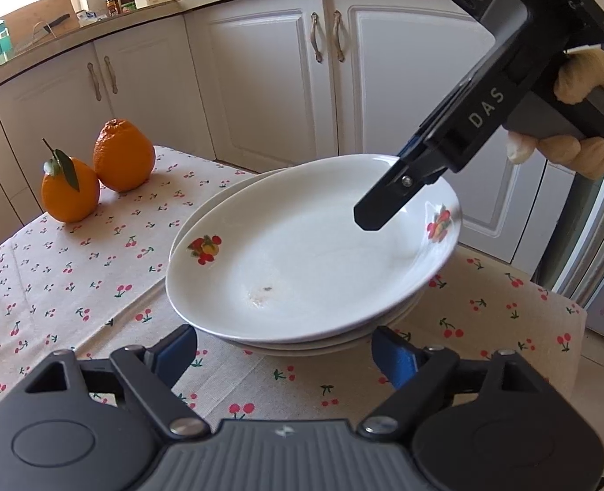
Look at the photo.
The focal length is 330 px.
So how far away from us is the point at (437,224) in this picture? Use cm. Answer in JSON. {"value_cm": 16.9}
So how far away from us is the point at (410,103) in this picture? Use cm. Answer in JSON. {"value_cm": 72.6}
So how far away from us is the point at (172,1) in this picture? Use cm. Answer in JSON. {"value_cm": 86.2}
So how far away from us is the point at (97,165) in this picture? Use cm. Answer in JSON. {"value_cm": 33.9}
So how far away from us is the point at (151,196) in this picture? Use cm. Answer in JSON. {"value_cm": 35.8}
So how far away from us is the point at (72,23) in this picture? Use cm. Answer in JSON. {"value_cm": 90.3}
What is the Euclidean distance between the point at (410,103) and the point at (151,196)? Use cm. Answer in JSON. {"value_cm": 64.9}
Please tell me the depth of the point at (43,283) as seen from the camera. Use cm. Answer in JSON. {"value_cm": 25.7}
